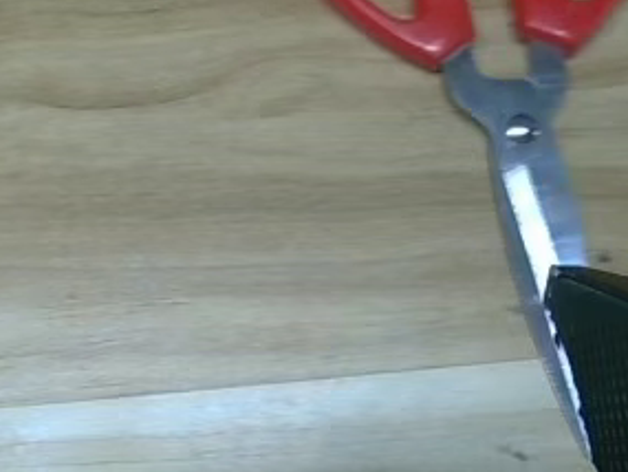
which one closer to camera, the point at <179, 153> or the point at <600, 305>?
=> the point at <600, 305>
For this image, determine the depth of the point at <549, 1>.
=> roughly 20.3 centimeters
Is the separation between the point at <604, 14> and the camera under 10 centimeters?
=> no
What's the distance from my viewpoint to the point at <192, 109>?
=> roughly 19.3 centimeters
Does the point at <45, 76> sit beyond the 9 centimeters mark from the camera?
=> yes
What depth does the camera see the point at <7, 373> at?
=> roughly 17.3 centimeters
